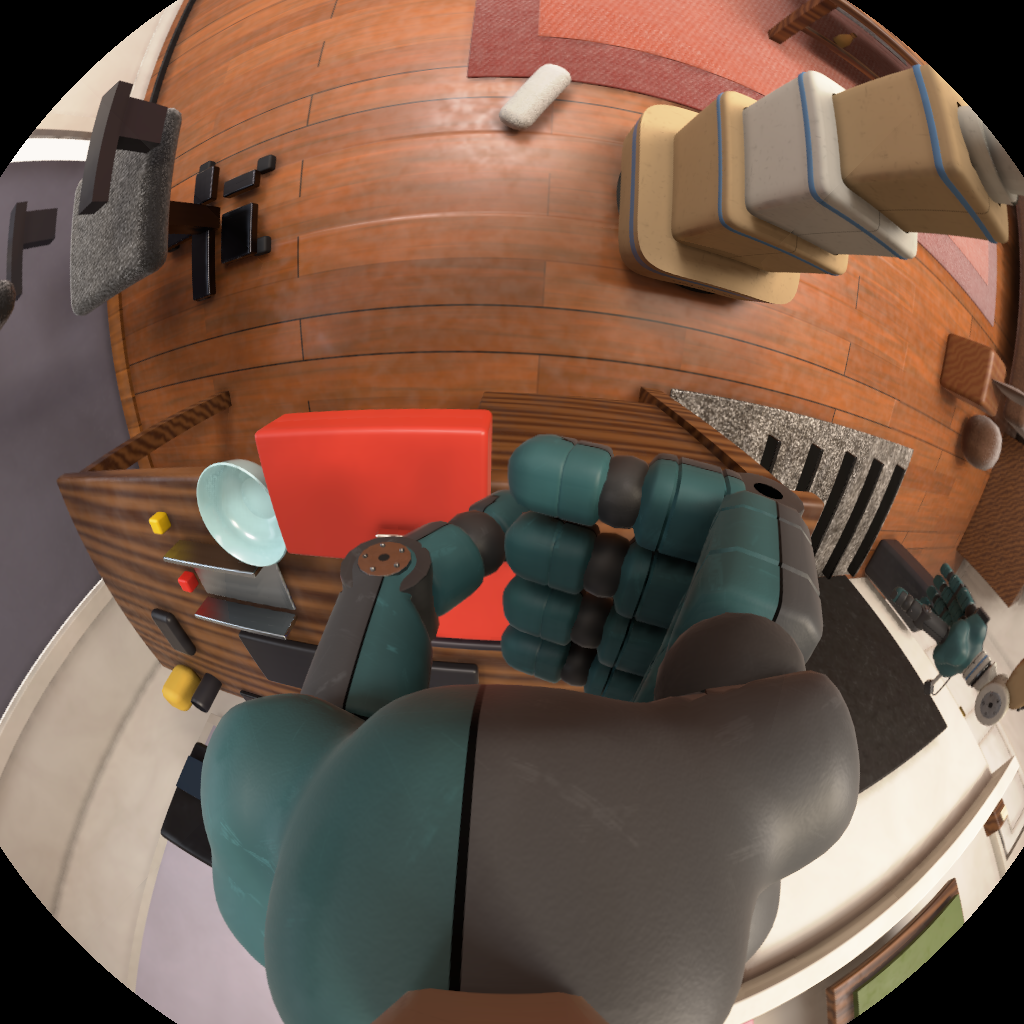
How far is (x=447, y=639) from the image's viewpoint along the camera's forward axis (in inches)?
15.93

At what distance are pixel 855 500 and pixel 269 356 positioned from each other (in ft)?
8.219

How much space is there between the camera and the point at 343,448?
0.283m

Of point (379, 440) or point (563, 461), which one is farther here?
point (379, 440)

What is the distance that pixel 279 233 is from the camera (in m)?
0.760

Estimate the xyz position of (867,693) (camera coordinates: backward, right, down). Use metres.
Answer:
(-0.806, 1.351, 0.690)

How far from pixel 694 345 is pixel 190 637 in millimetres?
1612

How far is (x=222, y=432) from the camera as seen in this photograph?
3.648 feet

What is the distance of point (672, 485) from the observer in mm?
90

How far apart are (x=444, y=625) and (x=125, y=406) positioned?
1933 mm

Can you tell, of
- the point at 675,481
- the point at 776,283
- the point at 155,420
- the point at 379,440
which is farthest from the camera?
the point at 155,420

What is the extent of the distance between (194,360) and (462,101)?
128.0 cm

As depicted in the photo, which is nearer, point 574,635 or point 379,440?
point 574,635

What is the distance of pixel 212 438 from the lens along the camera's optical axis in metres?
1.122

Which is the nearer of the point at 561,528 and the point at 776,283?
the point at 561,528

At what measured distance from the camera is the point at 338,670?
0.077m

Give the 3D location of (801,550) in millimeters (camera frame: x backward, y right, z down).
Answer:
(-61, 61, 8)

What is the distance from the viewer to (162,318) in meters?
0.837

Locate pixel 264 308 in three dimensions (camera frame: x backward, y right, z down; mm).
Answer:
(-889, -812, -667)

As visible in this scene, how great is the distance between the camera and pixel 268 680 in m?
0.669

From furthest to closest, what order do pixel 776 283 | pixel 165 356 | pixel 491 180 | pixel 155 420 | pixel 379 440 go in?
pixel 155 420 > pixel 165 356 > pixel 491 180 > pixel 776 283 > pixel 379 440

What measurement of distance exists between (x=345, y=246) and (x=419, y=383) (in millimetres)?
505

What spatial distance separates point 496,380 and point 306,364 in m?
0.629
